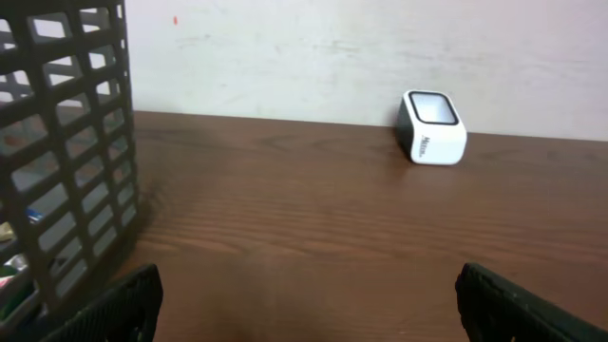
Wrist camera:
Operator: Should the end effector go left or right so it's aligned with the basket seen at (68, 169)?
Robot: left
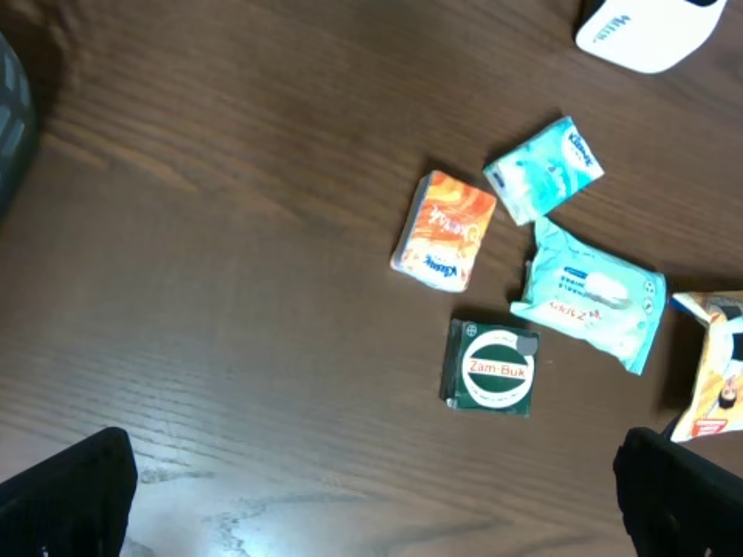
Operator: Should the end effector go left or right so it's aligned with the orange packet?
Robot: right
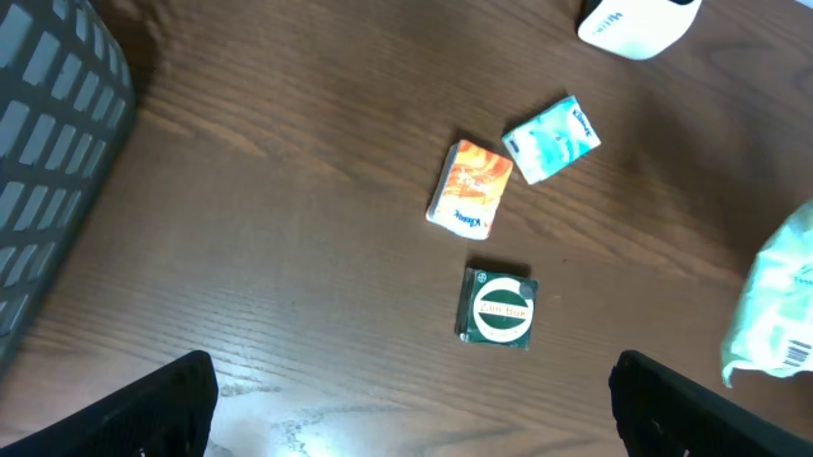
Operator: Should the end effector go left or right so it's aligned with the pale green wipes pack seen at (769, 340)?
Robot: right
